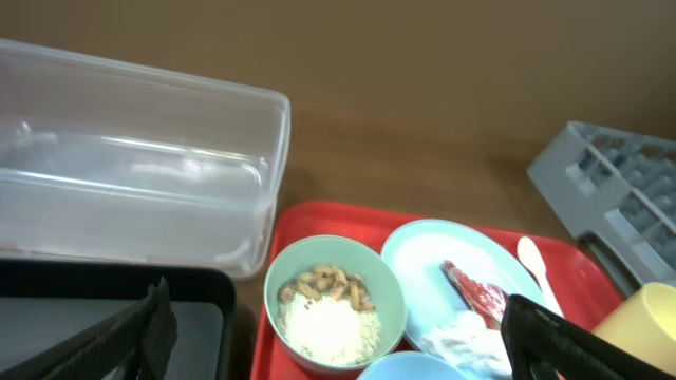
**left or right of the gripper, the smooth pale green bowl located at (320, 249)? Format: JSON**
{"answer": "left"}

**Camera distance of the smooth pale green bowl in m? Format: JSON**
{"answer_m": 0.326}

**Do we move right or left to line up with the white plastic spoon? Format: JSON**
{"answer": "right"}

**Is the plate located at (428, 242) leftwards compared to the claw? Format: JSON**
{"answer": false}

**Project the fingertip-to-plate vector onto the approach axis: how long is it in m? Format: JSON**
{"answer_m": 0.267}

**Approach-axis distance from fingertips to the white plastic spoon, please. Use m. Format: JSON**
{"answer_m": 0.267}

